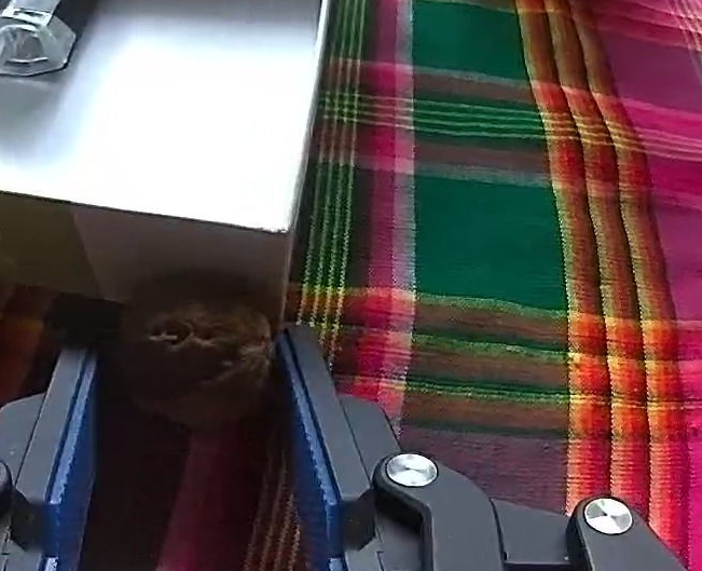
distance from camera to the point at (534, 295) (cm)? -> 14.9 cm
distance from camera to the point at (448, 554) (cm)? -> 7.3 cm
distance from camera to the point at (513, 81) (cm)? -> 18.5 cm
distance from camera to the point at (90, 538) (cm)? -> 11.1 cm
